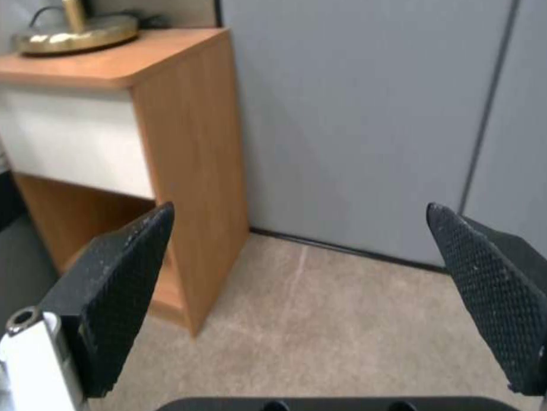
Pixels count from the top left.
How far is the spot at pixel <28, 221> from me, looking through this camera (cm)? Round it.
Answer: 74 centimeters
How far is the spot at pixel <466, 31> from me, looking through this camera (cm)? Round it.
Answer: 52 centimeters
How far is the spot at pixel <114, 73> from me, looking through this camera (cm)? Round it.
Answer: 43 centimeters
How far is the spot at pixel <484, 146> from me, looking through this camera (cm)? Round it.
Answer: 59 centimeters
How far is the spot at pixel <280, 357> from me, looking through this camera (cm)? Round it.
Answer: 61 centimeters
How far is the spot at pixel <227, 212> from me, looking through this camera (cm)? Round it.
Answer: 76 centimeters
